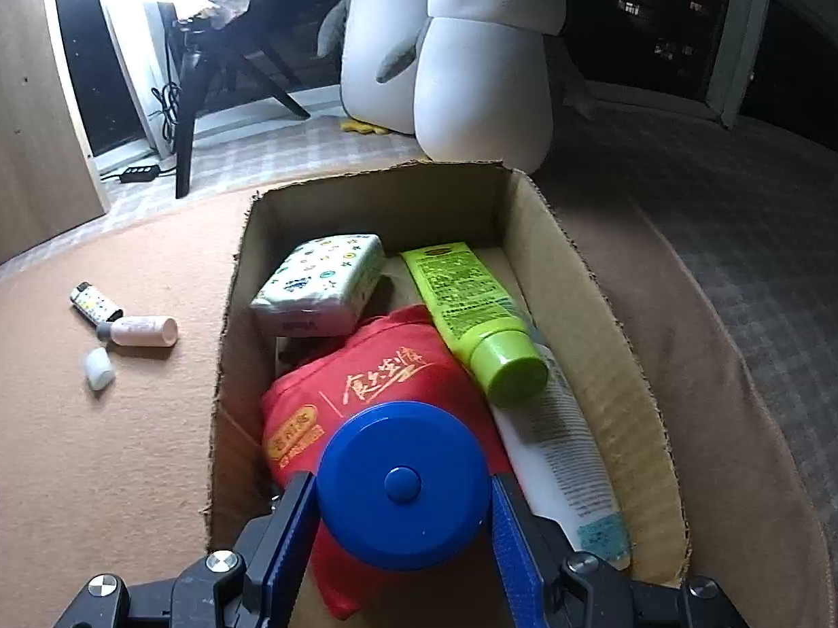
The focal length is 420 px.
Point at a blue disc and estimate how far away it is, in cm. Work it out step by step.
Pixel: (404, 477)
Endpoints: (317, 485), (489, 485)
Size in the image = 489 − 317 = 172 px
True size ≈ 4.8 cm
Depth = focal length × true size ÷ size in the image = 420 × 4.8 ÷ 172 = 11.7 cm
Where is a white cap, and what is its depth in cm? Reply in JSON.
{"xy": [98, 366], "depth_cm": 23.6}
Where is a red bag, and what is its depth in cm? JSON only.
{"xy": [397, 357], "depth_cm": 18.1}
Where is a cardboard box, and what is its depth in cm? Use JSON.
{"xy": [442, 627], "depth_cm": 16.1}
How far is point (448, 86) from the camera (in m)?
0.259
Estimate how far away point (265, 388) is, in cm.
20.9
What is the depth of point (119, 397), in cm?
23.7
